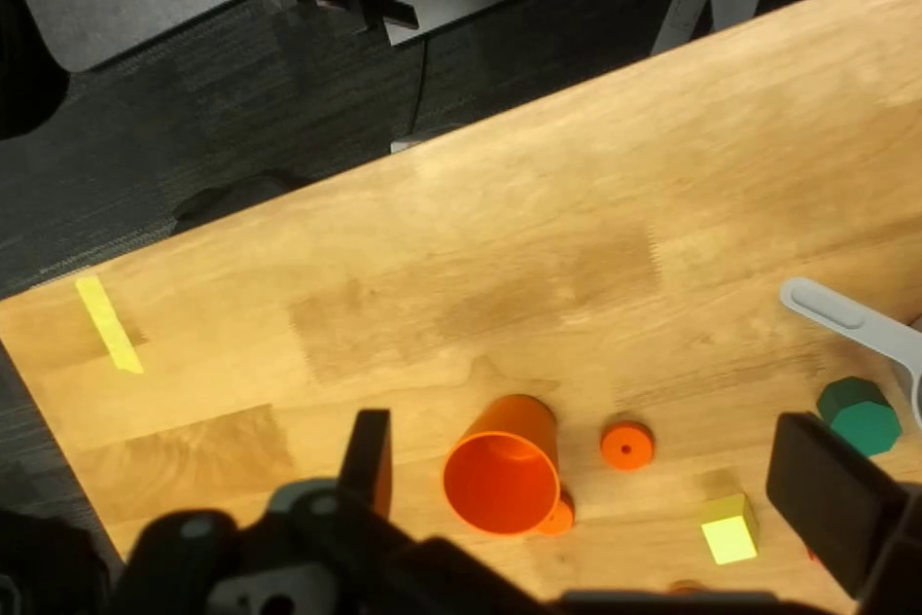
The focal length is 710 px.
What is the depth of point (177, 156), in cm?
133.5
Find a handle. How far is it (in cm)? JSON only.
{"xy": [858, 322], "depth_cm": 39.5}
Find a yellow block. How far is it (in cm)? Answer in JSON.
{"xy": [728, 530], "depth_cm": 48.7}
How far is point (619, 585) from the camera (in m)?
0.559
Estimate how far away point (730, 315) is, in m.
0.465
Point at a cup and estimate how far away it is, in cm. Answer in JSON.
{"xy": [517, 428], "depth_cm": 45.2}
